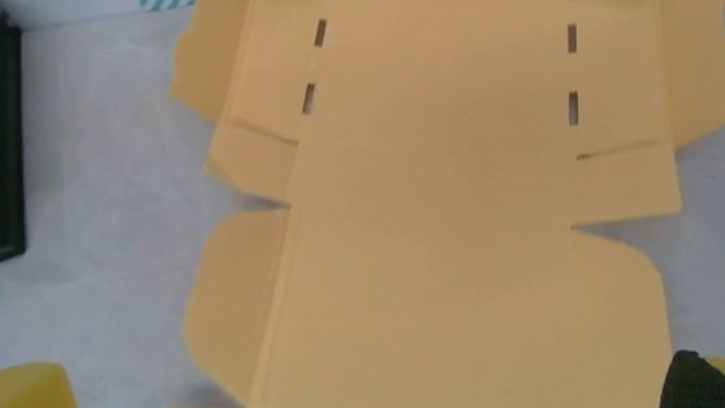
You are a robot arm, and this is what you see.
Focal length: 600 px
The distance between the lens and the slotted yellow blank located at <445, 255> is twenty-nine centimetres.
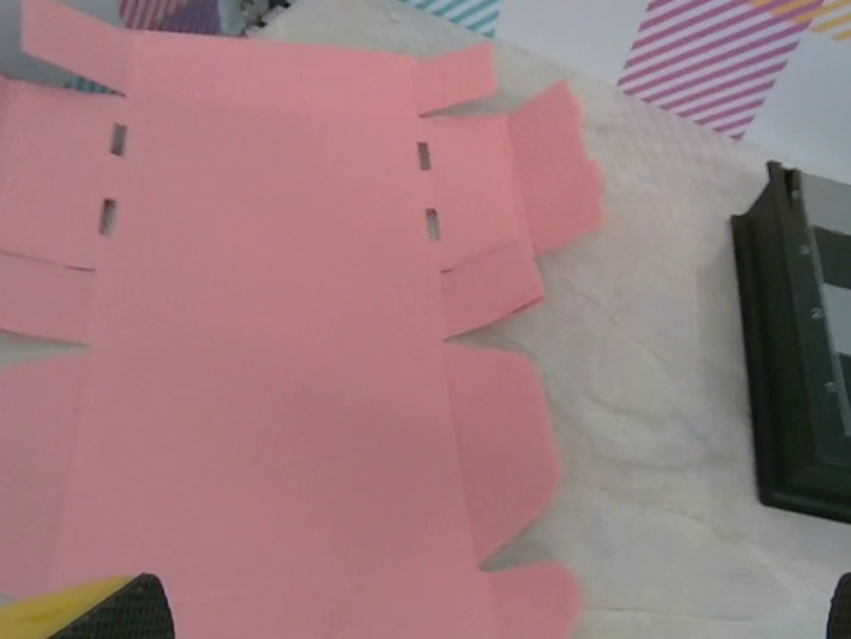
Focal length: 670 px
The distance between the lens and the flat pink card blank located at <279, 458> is twenty-five centimetres.
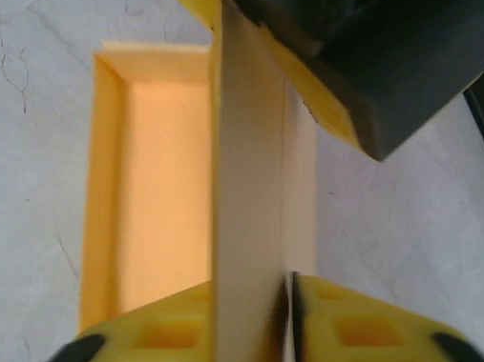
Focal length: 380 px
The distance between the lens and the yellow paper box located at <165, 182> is twenty-two centimetres.
